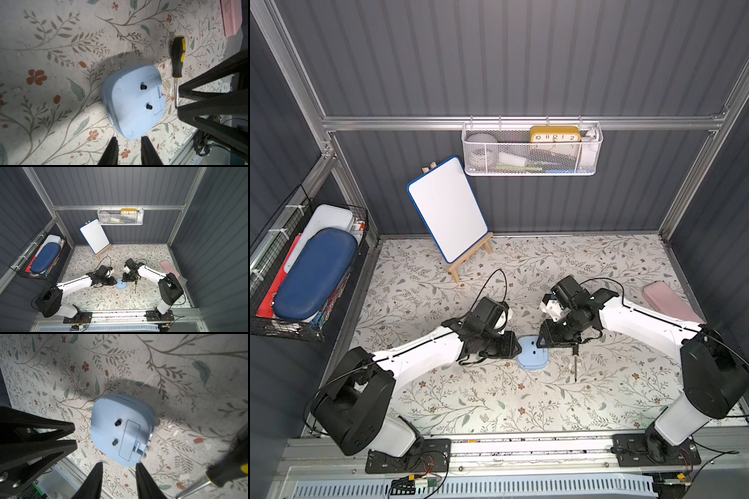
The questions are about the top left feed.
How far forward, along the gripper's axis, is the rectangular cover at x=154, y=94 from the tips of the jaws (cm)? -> Approx. 5.9 centimeters.
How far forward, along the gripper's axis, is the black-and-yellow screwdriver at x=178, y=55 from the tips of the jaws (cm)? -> Approx. 14.2 centimeters.
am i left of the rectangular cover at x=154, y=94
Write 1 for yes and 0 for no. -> 1
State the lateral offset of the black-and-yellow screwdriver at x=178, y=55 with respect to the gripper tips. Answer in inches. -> Estimate: 4.1 inches to the right.
